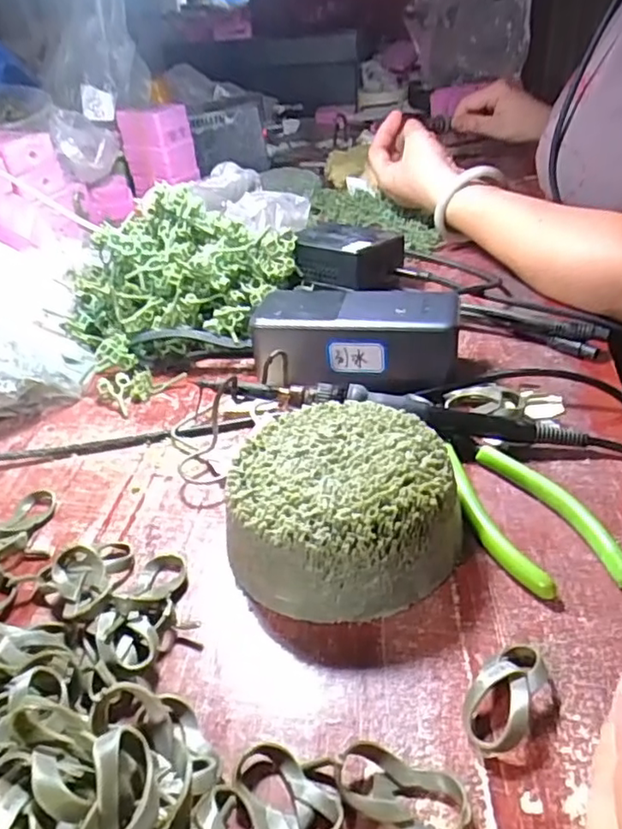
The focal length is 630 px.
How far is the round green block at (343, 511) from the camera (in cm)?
29.5
